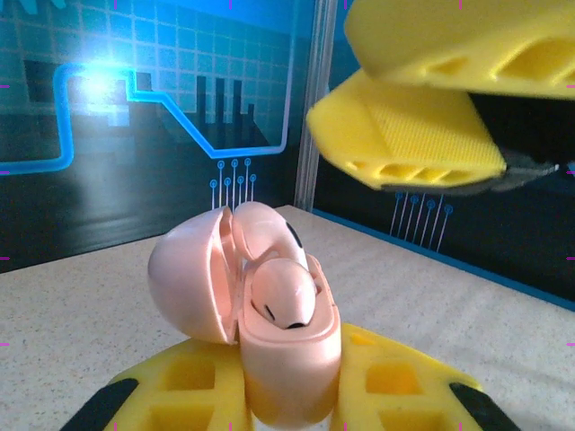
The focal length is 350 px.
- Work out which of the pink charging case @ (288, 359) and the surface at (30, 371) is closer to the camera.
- the pink charging case @ (288, 359)
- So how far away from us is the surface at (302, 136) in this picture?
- 889 millimeters
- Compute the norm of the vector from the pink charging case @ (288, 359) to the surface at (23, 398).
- 376 millimeters
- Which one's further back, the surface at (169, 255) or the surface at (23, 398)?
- the surface at (23, 398)
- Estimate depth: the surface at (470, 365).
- 406 millimeters
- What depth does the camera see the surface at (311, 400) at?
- 64 millimeters
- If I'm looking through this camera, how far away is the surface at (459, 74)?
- 60 millimeters
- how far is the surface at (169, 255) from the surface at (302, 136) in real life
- 851 millimeters
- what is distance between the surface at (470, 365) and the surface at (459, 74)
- 441 millimeters
